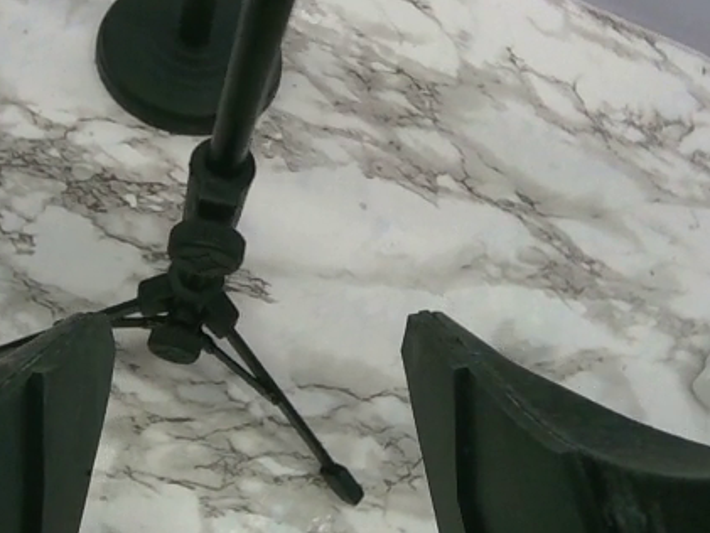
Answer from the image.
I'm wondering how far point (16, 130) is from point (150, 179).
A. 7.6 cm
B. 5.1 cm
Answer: A
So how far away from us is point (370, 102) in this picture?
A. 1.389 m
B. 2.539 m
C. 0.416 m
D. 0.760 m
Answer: C
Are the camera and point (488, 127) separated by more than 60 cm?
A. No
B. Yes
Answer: A
